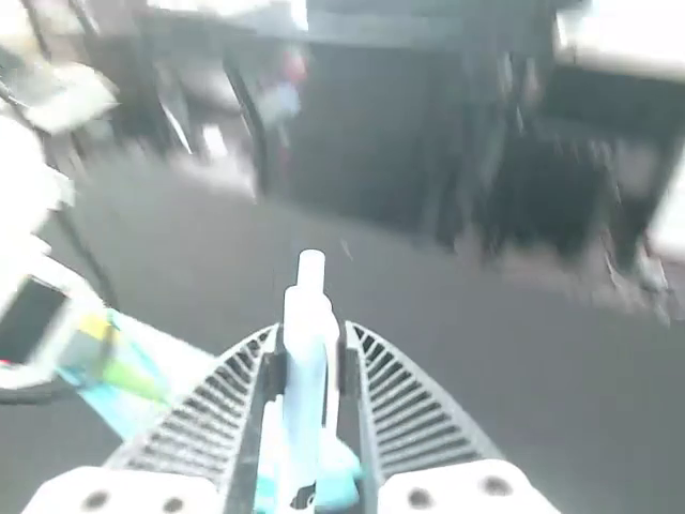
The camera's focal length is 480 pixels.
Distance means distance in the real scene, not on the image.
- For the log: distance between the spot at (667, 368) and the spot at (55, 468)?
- 0.495 m.
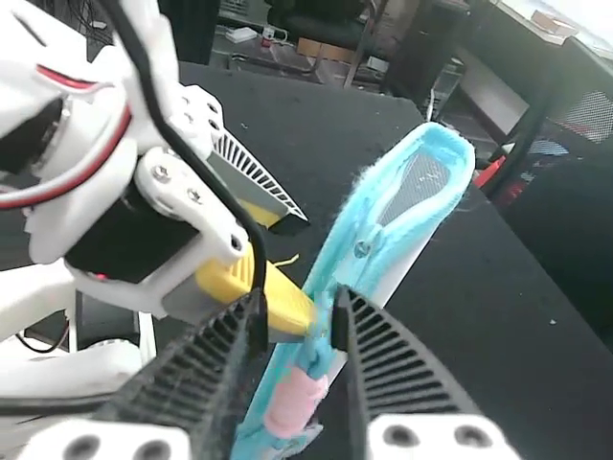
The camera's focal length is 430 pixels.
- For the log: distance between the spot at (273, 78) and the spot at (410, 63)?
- 1.399 m.
